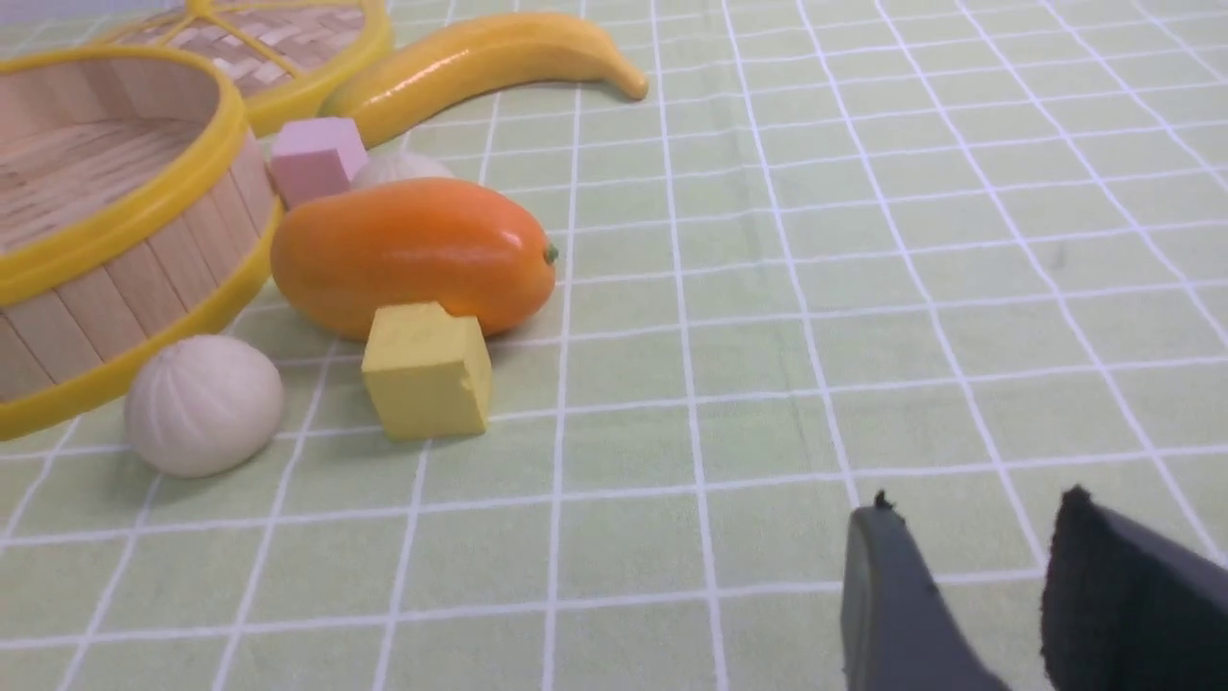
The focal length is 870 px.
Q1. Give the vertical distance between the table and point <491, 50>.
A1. It's 2.6 cm up.

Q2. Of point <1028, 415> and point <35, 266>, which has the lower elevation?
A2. It's point <1028, 415>.

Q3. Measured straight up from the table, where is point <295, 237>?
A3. Its height is 4.6 cm.

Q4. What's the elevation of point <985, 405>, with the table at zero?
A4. Its height is 0.0 cm.

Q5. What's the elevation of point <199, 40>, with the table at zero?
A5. It's 3.4 cm up.

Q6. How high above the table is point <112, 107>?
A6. Its height is 3.5 cm.

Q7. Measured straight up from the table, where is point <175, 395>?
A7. Its height is 3.4 cm.

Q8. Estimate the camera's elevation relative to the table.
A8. It's 22.3 cm up.

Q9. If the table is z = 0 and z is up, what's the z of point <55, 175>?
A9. It's 2.6 cm up.

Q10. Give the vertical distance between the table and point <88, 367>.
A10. It's 1.6 cm up.

